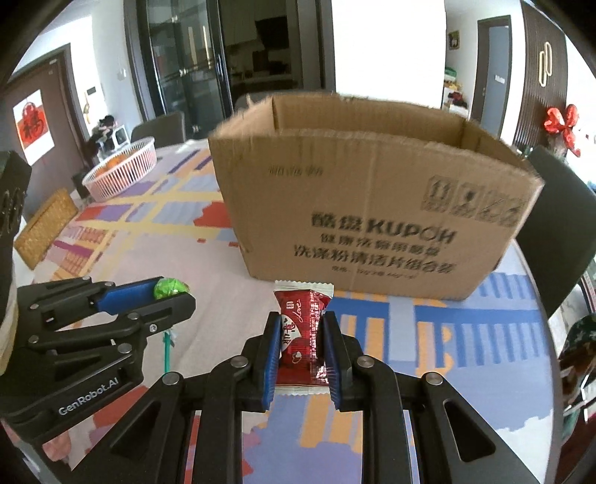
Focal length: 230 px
* **pixel <195, 396> or pixel <455, 299> in front:** pixel <195, 396>
* **lens-to-pixel <136, 285> distance:** 12.2cm
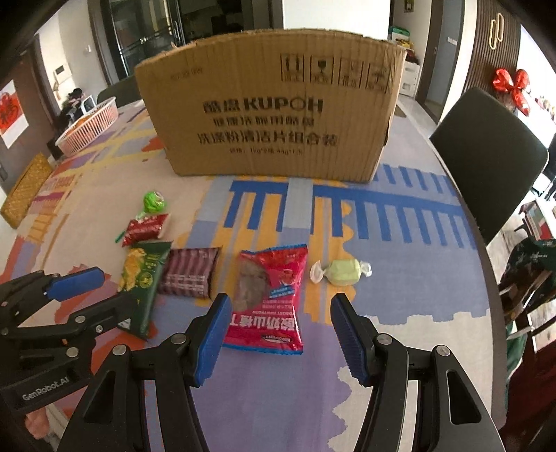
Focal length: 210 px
* **pixel <327, 179> or pixel <261, 62> in front:** pixel <261, 62>
* **lens-to-pixel <247, 333> distance:** 12.9cm
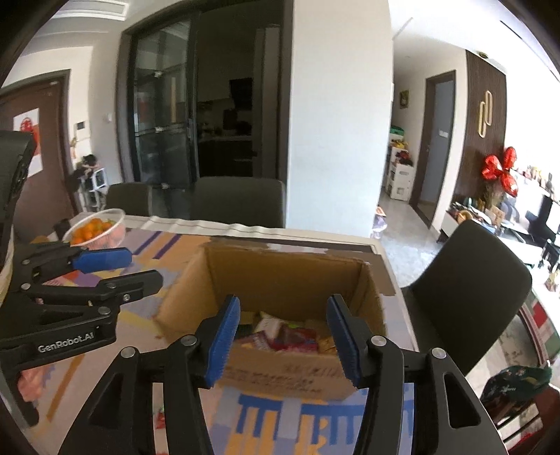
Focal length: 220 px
* **pixel <388, 218> or pixel <296, 157> in front:** pixel <296, 157>
* **lens-to-pixel <188, 108> distance:** 125.3cm
